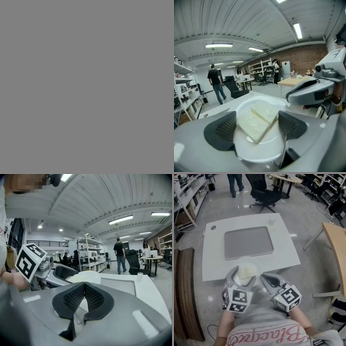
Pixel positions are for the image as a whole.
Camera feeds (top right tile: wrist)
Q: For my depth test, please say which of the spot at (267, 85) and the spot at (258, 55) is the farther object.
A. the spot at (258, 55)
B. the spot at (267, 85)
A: A
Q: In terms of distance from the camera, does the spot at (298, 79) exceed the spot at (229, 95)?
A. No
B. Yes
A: A
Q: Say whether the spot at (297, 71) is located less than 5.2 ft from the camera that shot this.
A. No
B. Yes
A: A
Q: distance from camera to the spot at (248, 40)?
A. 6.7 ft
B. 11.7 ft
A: A
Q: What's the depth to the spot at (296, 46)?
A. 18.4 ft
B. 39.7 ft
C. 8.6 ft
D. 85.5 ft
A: C
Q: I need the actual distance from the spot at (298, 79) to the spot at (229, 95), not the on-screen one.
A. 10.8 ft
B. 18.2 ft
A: A
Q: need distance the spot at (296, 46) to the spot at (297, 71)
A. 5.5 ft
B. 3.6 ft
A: A
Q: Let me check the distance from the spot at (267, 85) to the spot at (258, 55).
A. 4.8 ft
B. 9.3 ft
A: B
